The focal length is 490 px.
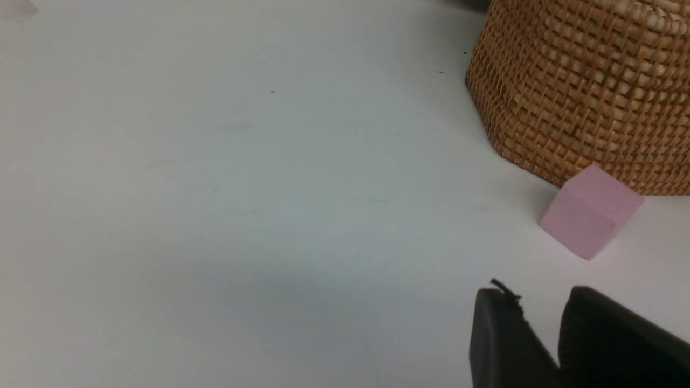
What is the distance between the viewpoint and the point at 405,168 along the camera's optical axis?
1.037 feet

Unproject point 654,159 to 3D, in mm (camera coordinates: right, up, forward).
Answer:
(191, 25, 305)

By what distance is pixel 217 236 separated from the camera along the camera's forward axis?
0.833 ft

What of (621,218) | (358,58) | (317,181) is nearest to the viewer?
(621,218)

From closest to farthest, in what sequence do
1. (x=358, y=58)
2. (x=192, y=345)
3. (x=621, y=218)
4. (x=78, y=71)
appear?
(x=192, y=345)
(x=621, y=218)
(x=78, y=71)
(x=358, y=58)

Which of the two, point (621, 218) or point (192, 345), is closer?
point (192, 345)

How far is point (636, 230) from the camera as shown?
1.001 feet

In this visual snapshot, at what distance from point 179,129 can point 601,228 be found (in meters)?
0.256

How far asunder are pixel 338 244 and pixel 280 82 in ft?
0.536

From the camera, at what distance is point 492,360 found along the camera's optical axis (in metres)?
0.084

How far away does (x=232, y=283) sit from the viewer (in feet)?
0.769

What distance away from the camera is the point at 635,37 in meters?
0.255

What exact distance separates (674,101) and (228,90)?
28.1cm

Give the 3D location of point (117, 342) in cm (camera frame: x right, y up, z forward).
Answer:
(-9.6, -6.0, 20.6)

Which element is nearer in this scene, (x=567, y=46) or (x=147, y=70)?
(x=567, y=46)

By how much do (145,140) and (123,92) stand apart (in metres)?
0.057

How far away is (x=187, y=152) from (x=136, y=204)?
50mm

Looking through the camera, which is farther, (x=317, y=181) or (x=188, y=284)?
(x=317, y=181)

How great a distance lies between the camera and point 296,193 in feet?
0.936

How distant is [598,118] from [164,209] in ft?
0.829

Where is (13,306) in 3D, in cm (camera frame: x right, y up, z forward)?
(-14.4, -4.6, 21.0)

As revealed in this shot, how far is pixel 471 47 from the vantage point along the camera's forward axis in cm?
46.1

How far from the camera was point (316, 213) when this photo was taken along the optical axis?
27.5cm
